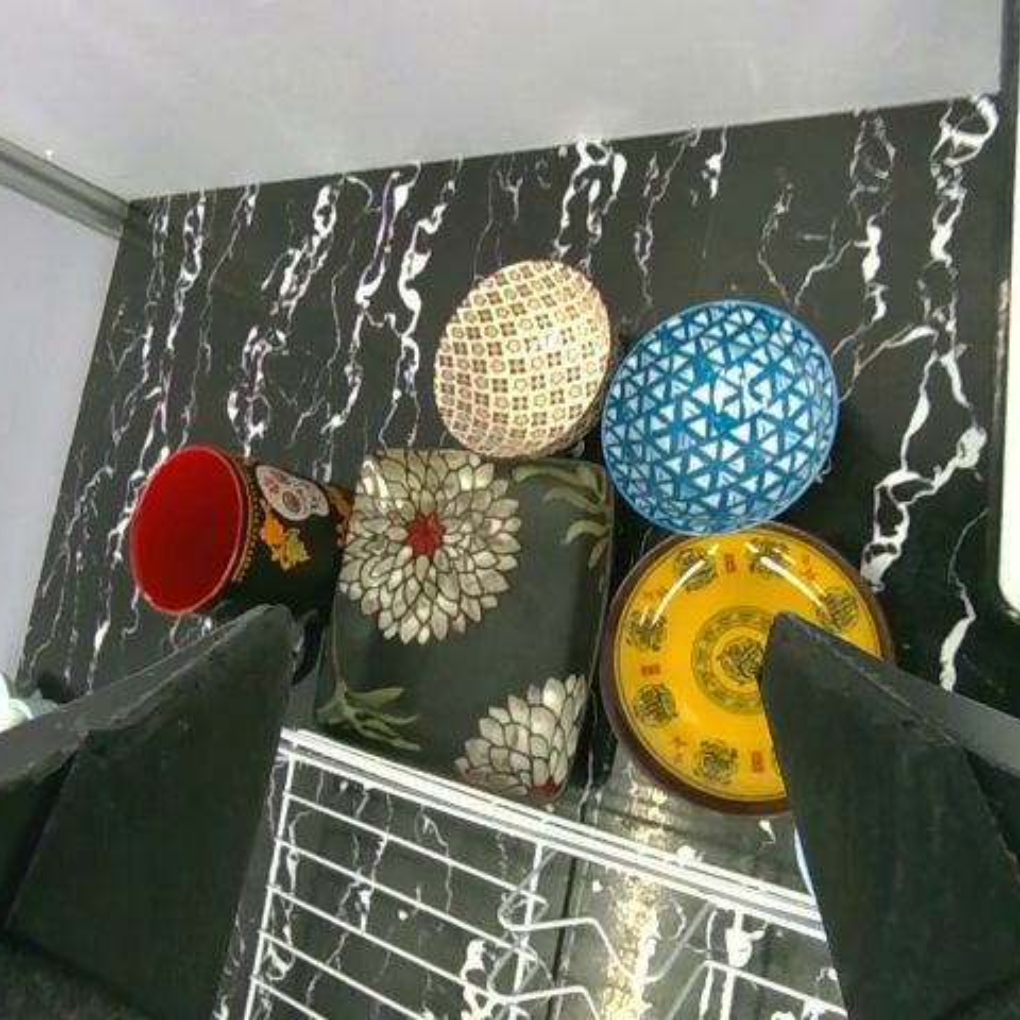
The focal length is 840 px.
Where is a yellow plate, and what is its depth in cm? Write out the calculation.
Pixel: (695, 610)
Opposite edges: (651, 772), (813, 538)
Span in the image = sqrt((813 - 651)^2 + (772 - 538)^2) = 285 px
Actual span: about 14.8 cm
Depth = focal length * actual span / span in the image = 840 * 14.8 / 285 = 43.6 cm
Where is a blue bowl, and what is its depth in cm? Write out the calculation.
Pixel: (723, 402)
Opposite edges: (601, 430), (838, 404)
Span in the image = sqrt((838 - 601)^2 + (430 - 404)^2) = 238 px
Actual span: about 11.7 cm
Depth = focal length * actual span / span in the image = 840 * 11.7 / 238 = 41.3 cm
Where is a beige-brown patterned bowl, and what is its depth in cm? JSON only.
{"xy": [525, 351], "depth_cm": 47.0}
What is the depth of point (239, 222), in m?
0.71
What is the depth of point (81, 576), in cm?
73.7
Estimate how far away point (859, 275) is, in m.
0.44
